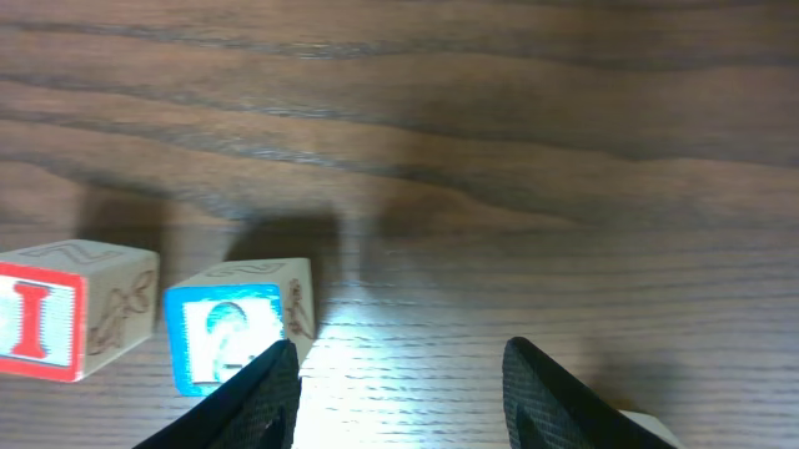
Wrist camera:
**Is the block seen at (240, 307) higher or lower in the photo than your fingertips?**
higher

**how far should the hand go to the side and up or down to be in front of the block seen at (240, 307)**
left 1.6 inches, up 0.3 inches

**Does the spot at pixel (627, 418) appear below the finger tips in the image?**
yes

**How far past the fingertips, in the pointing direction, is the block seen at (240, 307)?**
0.5 inches

